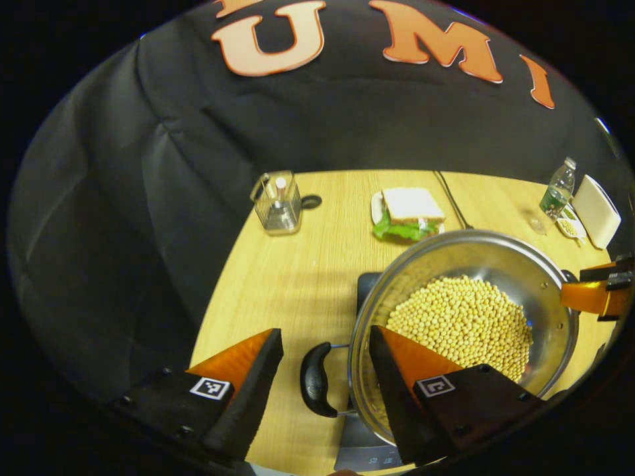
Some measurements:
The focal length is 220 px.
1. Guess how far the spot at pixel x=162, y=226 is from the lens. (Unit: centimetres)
58 cm.
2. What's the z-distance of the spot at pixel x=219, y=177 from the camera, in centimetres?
60 cm.
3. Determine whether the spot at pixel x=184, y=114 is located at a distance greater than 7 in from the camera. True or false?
True.
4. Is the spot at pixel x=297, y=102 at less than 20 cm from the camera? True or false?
False.
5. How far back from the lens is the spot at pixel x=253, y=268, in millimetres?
398 mm.
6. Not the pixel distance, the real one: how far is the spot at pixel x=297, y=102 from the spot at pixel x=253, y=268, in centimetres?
42 cm.
